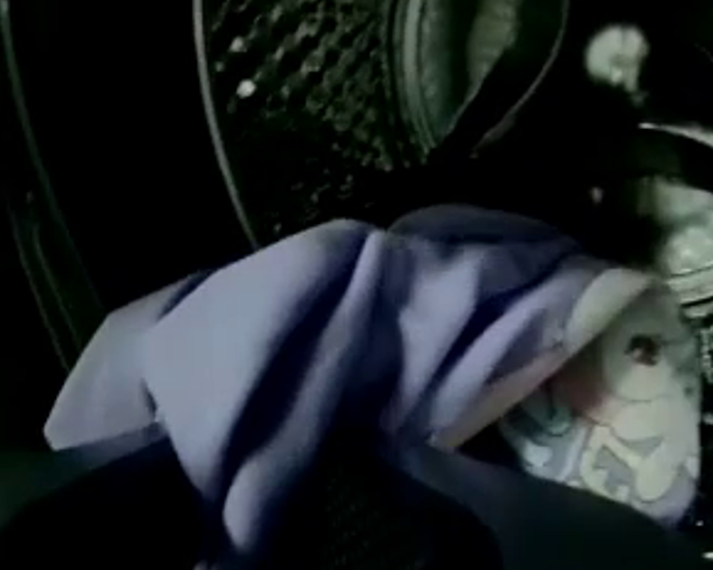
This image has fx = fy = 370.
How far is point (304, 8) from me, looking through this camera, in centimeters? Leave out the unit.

28.8

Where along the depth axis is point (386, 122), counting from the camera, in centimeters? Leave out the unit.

46.7

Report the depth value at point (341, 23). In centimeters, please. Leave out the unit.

33.7

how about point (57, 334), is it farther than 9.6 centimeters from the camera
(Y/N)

Y

